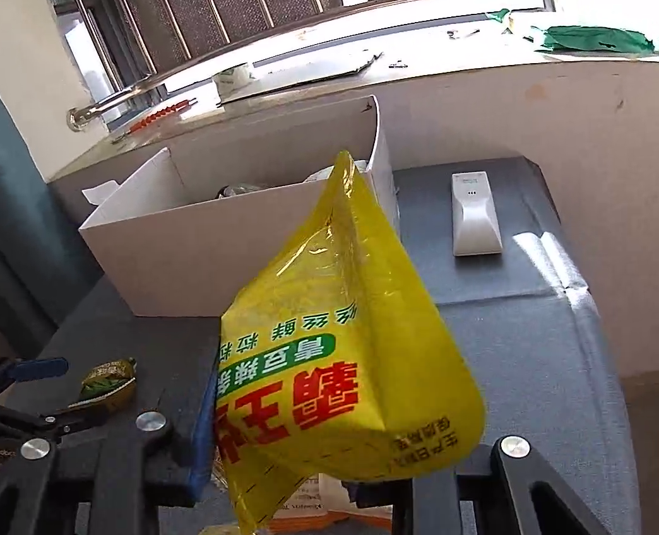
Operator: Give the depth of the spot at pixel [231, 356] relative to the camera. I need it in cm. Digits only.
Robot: 8.6
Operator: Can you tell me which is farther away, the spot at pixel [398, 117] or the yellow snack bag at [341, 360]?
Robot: spot at pixel [398, 117]
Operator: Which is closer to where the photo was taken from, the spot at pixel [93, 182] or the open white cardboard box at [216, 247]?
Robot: open white cardboard box at [216, 247]
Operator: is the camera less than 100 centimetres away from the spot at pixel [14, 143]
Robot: Yes.
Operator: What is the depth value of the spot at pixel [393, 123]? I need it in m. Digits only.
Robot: 0.473
